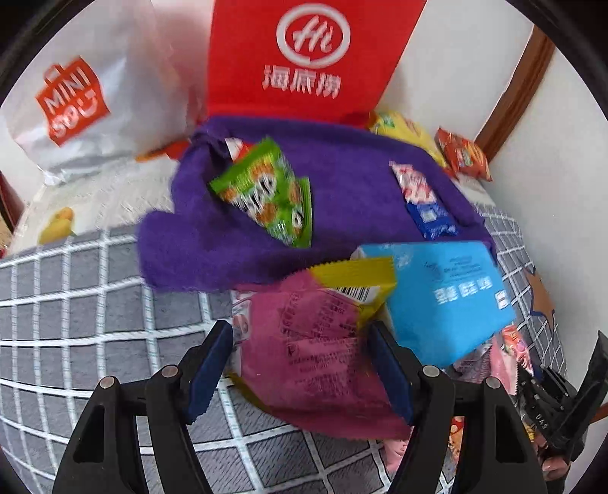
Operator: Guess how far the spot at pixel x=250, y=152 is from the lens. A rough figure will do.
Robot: 15cm, roughly.
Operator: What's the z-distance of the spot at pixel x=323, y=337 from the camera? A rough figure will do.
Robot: That's 10cm.
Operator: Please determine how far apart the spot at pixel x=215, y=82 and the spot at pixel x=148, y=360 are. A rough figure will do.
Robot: About 28cm, straight-line.
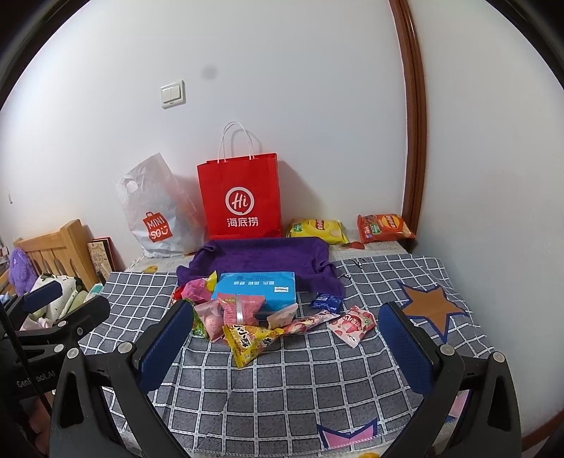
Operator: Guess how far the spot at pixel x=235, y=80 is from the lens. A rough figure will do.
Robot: 53cm, roughly.
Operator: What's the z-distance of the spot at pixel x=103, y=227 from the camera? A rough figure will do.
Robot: That's 74cm.
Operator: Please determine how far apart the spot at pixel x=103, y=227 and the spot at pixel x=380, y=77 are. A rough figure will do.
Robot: About 127cm, straight-line.
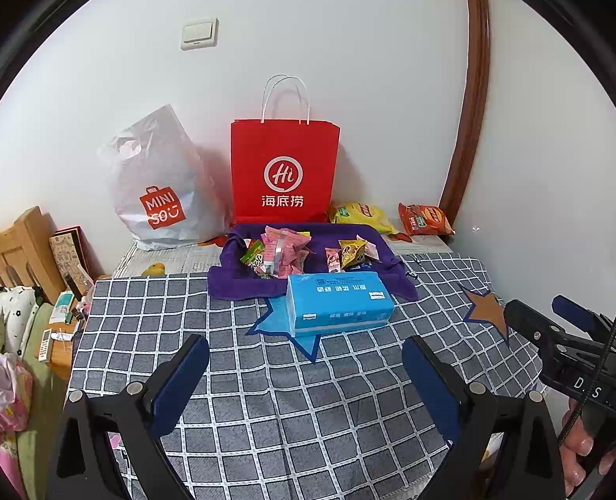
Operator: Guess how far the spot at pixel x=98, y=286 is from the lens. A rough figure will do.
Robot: 35cm, roughly.
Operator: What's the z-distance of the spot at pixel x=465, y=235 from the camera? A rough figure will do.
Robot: That's 71cm.
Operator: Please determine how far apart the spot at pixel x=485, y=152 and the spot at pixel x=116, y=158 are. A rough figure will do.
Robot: About 98cm, straight-line.
